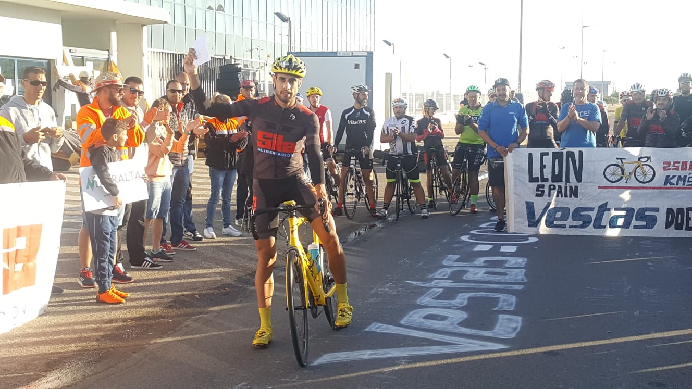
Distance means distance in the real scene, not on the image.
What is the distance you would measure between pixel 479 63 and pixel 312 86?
53.6 meters

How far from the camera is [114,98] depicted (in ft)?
23.4

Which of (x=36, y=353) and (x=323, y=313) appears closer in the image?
(x=36, y=353)

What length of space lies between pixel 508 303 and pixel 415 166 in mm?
5880

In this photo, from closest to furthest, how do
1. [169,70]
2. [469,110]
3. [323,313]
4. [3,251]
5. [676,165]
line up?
1. [3,251]
2. [323,313]
3. [676,165]
4. [469,110]
5. [169,70]

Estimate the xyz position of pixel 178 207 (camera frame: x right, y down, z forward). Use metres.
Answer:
(-2.04, 0.16, 9.30)

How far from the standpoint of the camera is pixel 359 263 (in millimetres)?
8742

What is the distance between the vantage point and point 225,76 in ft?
51.4

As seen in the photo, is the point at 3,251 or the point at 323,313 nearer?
the point at 3,251

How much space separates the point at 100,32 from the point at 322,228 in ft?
71.3

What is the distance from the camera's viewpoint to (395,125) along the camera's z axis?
12336mm

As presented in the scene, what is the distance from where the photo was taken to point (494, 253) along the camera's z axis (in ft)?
30.6

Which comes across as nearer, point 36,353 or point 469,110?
point 36,353

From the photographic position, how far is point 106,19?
25.1 metres

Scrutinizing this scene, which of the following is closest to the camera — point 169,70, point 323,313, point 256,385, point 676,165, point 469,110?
point 256,385

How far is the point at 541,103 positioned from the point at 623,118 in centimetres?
230

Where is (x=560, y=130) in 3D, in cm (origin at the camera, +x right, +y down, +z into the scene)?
(319, -94, 1130)

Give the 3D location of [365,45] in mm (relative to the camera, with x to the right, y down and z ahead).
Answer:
(1785, -13664, 69500)

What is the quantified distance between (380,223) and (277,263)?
3.43m

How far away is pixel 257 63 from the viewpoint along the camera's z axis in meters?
42.8

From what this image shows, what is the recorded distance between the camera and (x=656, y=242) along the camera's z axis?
10109 millimetres

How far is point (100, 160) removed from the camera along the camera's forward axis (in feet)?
22.2

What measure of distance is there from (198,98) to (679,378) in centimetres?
368
